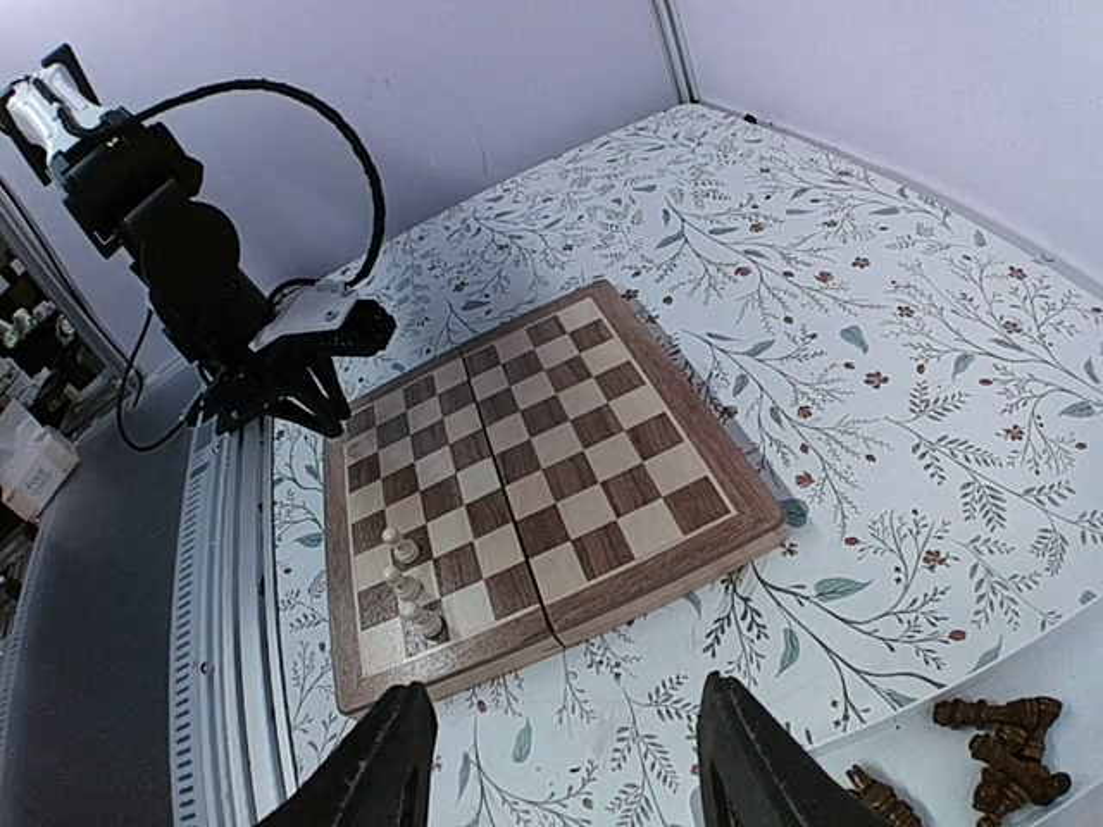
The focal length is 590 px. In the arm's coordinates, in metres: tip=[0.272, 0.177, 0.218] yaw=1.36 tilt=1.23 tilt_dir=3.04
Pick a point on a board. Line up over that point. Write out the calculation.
Board: pixel (554, 438)
Going straight down, the gripper lands at: (691, 804)
Error right in the image ≈ -0.059 m
Error up in the image ≈ 0.239 m
Image right, in the arm's axes = (cos(yaw), sin(yaw)) = (cos(1.36), sin(1.36)) = (0.209, 0.978)
Image up, in the arm's axes = (-sin(yaw), cos(yaw)) = (-0.978, 0.209)
Move = error right × image right + error up × image up = -0.059 × (0.209, 0.978) + 0.239 × (-0.978, 0.209) = (-0.246, -0.008) m
Goal = tip + move = (0.272, 0.177) + (-0.246, -0.008) = (0.026, 0.169) m
Length of the move = √((-0.246)² + (-0.008)²) = 0.246 m
Lined up to begin with (within 0.02 m)? 0.246 ≥ 0.02, so no
